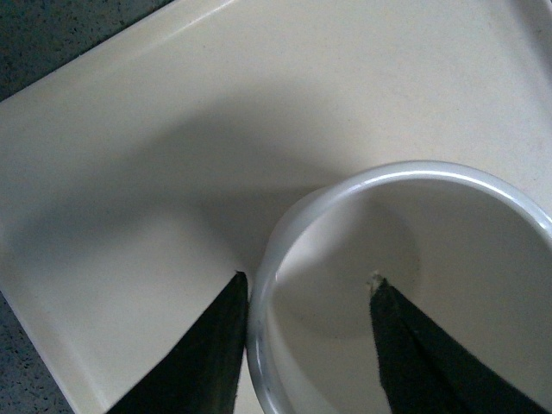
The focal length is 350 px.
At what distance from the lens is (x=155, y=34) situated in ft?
0.528

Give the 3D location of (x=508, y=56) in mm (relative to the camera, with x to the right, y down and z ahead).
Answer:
(114, -76, 166)

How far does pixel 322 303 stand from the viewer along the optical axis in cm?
17.0

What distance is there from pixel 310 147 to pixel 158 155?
0.073 metres

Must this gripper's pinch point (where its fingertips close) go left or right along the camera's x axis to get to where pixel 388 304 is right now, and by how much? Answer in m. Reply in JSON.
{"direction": "right", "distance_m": 0.019}

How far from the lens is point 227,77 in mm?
163

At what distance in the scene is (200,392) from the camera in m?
0.060

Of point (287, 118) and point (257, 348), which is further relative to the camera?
point (287, 118)

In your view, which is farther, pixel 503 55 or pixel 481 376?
pixel 503 55

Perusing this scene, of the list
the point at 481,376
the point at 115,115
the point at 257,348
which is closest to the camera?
the point at 481,376

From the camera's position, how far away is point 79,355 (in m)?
0.167

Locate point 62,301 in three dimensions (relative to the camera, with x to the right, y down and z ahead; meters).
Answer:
(-0.104, 0.044, 0.167)

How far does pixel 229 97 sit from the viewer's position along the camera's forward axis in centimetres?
16.3

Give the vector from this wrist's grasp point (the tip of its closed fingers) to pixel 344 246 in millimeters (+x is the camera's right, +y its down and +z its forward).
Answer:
(25, -5, 67)

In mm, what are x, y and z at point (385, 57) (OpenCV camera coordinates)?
(53, -75, 165)

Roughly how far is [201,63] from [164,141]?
0.135 feet

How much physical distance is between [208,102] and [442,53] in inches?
4.57

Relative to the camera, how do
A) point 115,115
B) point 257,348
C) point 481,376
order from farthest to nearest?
point 115,115, point 257,348, point 481,376

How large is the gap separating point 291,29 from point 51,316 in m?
0.181

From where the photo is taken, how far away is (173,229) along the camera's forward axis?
166 millimetres

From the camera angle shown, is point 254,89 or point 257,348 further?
point 254,89

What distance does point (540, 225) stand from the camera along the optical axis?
0.087 metres

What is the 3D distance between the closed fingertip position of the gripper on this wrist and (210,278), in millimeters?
77

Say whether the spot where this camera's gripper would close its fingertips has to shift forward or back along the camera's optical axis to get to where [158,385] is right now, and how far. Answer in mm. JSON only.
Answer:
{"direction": "back", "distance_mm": 42}

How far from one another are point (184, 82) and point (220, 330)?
0.127 meters

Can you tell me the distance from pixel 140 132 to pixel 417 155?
0.134 meters

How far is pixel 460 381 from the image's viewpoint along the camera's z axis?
0.062m
